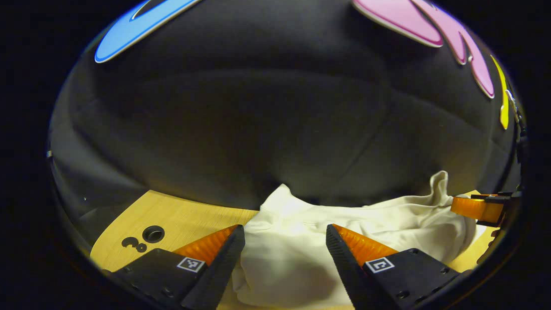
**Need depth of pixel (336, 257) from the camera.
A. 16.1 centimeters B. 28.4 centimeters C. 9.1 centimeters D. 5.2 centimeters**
C

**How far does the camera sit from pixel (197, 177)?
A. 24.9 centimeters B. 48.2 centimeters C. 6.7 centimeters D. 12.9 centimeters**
A

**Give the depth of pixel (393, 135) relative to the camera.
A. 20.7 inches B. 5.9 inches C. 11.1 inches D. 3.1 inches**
B

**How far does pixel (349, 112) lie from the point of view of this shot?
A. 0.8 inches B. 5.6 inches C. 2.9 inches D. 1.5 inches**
B

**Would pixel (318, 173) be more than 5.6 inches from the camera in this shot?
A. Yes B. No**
A

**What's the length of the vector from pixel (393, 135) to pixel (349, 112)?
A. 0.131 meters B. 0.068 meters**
B

